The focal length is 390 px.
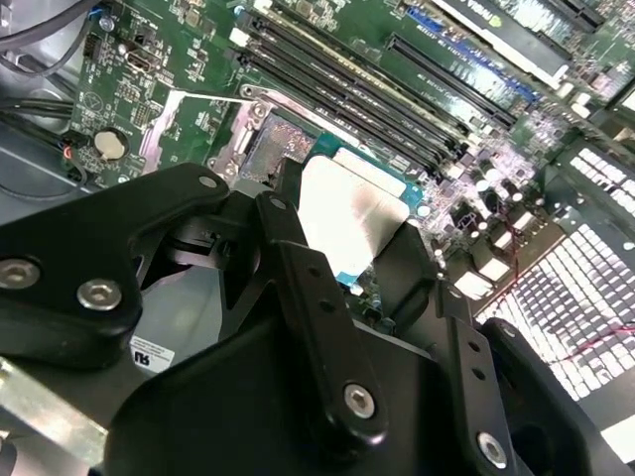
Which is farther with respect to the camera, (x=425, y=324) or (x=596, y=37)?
(x=596, y=37)

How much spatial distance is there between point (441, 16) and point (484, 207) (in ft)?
0.504

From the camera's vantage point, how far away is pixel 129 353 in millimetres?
68

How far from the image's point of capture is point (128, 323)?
2.49 inches

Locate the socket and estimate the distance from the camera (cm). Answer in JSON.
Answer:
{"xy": [270, 149], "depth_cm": 25.9}

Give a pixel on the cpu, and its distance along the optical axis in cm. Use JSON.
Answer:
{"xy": [347, 210], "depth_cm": 15.2}

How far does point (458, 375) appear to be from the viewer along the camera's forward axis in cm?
8.3

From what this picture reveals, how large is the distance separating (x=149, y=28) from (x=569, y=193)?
0.907ft

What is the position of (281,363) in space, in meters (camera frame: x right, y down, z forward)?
(-0.006, 0.024, 0.073)

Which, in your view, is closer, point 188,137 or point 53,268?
point 53,268

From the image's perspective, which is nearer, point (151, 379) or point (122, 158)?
point (151, 379)

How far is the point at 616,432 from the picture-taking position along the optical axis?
157 millimetres

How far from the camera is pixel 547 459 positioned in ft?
0.286

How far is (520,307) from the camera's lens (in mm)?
248

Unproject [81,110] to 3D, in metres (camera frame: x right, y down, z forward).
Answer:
(-0.155, -0.082, 0.257)

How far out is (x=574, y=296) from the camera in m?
0.215

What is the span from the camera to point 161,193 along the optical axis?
3.71 inches

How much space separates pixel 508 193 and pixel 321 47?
6.12 inches

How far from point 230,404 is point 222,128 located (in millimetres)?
223
